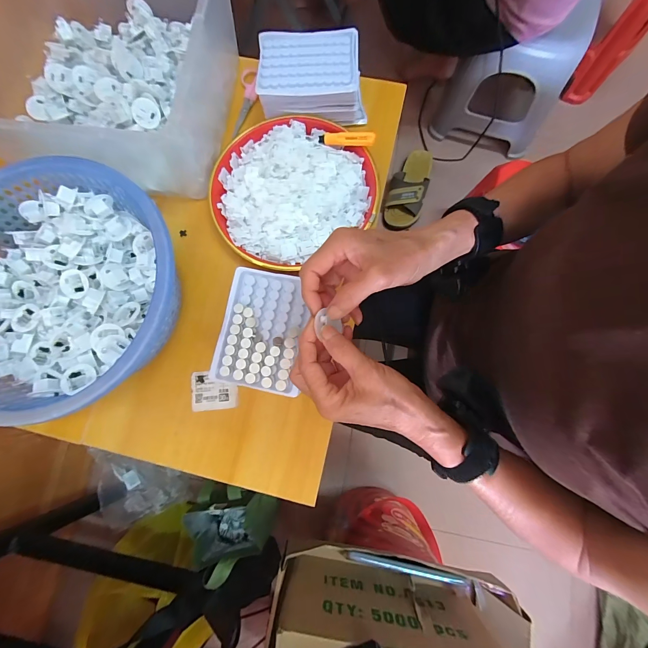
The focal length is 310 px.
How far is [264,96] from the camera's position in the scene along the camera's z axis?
1.347 feet

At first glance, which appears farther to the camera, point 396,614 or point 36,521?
point 36,521

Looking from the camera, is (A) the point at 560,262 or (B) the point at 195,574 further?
(B) the point at 195,574

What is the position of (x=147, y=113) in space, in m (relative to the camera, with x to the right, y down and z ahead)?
(-0.223, -0.267, 0.398)

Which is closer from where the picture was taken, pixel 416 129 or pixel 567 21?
pixel 567 21

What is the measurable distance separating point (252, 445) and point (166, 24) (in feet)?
1.934

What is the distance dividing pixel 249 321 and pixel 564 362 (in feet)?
0.909

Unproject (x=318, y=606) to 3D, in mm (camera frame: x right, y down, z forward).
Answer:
(-7, 344, 381)

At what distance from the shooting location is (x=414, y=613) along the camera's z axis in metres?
0.394

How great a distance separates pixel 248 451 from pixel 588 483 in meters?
0.316

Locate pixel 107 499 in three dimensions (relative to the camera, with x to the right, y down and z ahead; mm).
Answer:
(-533, 431, 773)

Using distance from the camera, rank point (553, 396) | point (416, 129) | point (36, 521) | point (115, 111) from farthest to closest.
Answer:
point (416, 129) → point (36, 521) → point (115, 111) → point (553, 396)

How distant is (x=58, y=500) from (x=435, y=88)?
5.229 feet

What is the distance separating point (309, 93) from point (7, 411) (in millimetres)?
486

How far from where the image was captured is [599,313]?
192 millimetres

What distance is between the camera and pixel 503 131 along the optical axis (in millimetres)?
899

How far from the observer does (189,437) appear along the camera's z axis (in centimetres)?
38.4

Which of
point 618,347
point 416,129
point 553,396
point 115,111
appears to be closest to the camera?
point 618,347

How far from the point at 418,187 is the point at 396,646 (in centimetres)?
94.4

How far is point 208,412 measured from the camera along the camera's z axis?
0.389 metres

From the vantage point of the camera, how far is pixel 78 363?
0.330 metres

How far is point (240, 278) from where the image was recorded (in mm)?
358

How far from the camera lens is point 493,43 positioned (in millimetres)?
710
